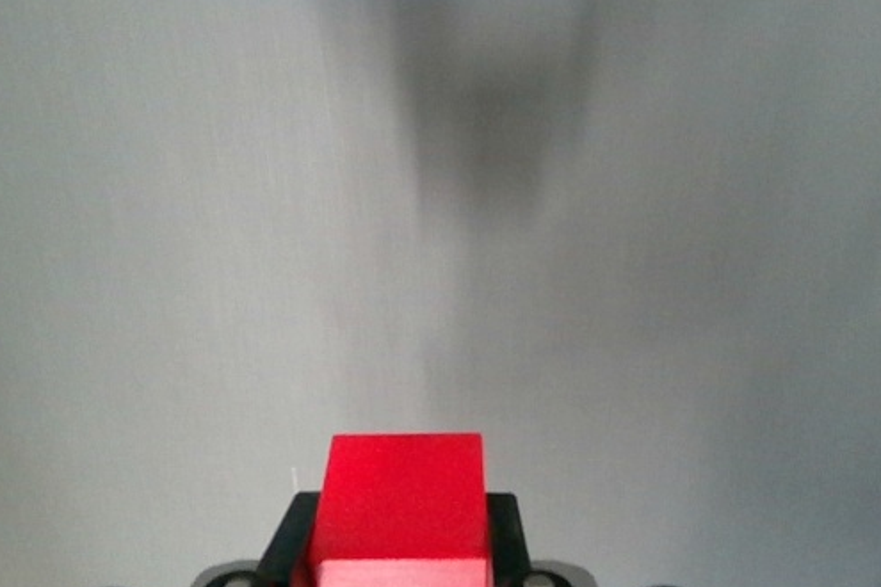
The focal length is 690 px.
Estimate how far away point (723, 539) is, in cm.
31.2
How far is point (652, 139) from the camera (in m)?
0.208
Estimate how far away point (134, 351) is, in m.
0.247
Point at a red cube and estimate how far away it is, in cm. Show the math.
Pixel: (401, 538)
Opposite edges: (310, 546), (488, 546)
Span in the image = 488 - 310 = 178 px
True span ≈ 3.4 cm
Depth = focal length · true span / span in the image = 690 · 3.4 / 178 = 13.2 cm
